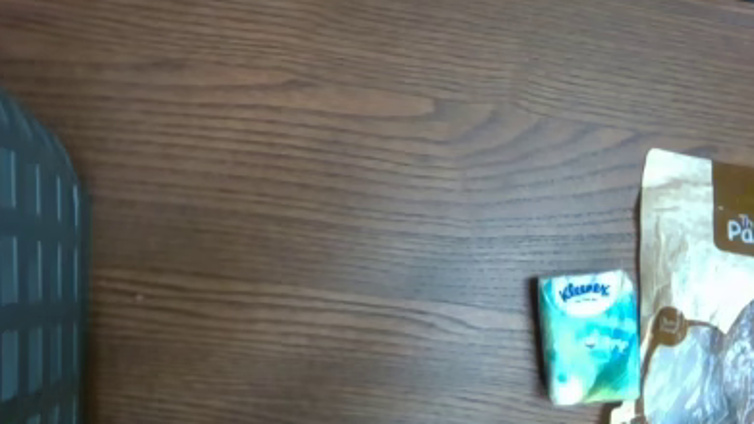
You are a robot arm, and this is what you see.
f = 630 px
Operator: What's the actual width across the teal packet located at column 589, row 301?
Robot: 2.1 inches wide.
